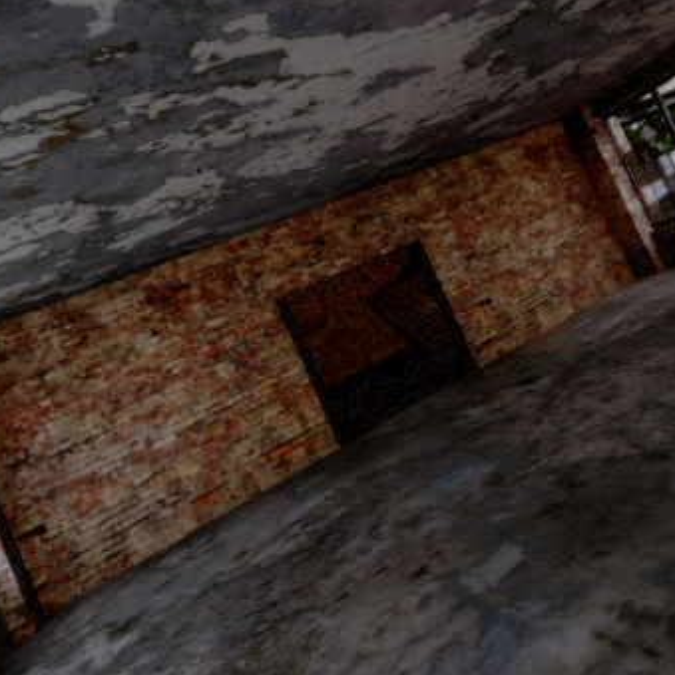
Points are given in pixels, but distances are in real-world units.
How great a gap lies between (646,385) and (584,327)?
383cm

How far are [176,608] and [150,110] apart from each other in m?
4.09

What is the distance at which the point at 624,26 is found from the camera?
6109 mm

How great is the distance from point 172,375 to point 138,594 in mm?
2586

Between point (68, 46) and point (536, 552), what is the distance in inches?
134

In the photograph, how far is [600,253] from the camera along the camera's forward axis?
417 inches

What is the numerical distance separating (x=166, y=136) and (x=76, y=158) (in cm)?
56

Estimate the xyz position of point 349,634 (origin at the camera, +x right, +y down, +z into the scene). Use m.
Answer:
(0.11, 1.59, 3.85)

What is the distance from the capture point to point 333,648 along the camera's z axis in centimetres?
381

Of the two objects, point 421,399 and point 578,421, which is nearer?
point 578,421

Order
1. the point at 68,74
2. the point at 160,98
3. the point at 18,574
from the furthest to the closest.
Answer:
the point at 18,574 → the point at 160,98 → the point at 68,74

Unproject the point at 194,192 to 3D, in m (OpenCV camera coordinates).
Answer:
(-1.27, -1.37, 6.03)

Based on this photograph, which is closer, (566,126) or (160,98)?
(160,98)

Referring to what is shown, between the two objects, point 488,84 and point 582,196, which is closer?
point 488,84

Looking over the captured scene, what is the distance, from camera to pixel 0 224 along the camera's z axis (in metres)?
4.94

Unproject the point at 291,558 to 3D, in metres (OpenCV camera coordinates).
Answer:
(-0.30, 1.72, 5.65)

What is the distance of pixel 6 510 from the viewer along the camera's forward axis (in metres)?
8.20

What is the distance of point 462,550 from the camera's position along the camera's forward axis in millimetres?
4063

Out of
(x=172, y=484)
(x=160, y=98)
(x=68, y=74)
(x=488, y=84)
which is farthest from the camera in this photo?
(x=172, y=484)

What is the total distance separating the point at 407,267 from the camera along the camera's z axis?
62.5ft

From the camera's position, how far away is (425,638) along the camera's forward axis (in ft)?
11.1

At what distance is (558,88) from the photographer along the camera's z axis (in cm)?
790

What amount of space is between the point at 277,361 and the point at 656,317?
16.3 feet
